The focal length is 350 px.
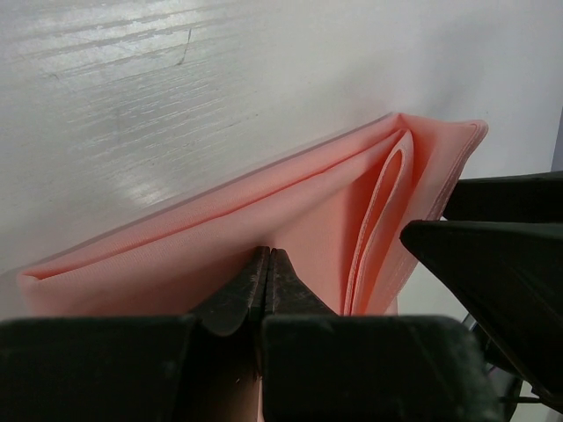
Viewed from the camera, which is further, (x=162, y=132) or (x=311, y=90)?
(x=311, y=90)

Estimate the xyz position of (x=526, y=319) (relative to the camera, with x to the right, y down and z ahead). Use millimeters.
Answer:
(94, 40, 131)

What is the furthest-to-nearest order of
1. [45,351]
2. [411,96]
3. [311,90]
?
1. [411,96]
2. [311,90]
3. [45,351]

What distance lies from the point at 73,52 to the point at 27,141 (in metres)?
0.026

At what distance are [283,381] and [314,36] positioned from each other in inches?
5.71

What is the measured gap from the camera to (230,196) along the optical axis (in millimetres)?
132

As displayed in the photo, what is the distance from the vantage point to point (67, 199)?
0.097 meters

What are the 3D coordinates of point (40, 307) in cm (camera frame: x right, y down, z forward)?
(-6.9, 2.6, 9.6)

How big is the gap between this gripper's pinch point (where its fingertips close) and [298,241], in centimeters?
2.1

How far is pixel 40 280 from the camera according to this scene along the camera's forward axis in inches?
3.75

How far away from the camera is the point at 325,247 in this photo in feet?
0.588

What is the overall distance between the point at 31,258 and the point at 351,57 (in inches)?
5.91

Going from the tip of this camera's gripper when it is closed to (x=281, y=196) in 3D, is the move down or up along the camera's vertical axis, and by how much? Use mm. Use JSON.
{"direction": "up", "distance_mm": 24}

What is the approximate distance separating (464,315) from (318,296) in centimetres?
29.0

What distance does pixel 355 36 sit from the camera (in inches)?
6.31

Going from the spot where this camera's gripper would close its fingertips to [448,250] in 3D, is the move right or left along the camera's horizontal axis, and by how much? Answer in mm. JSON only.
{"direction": "right", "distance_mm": 73}

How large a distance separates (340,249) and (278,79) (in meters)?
0.095

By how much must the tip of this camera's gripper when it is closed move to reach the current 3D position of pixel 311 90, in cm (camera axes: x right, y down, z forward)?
(1.8, -7.1, 0.1)

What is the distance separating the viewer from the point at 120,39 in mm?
96

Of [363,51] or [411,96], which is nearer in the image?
[363,51]

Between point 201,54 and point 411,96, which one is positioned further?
point 411,96

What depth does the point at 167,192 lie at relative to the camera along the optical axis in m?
0.117

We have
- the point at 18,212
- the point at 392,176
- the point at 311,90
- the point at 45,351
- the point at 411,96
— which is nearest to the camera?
the point at 45,351

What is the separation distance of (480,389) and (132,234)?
0.105 metres

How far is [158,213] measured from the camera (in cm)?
11.6

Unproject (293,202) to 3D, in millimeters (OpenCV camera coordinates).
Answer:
(4, -6, 151)

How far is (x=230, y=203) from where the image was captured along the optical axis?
13.3 centimetres
